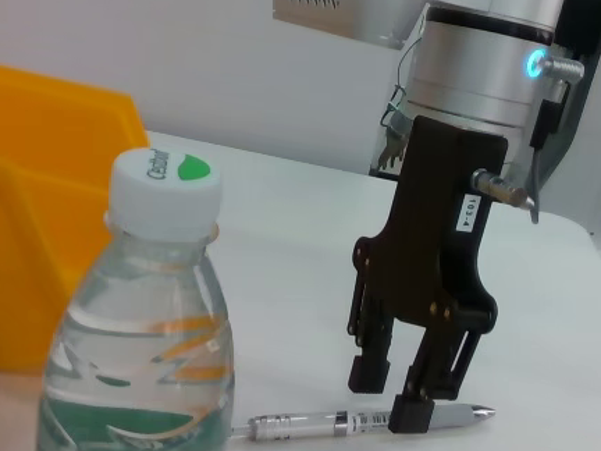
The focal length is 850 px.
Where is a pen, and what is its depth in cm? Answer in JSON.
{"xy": [327, 423], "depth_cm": 42.6}
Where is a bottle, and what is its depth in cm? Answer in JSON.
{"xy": [146, 357], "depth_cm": 23.8}
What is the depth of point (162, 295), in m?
0.24
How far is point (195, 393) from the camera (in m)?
0.24
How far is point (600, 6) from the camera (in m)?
1.89
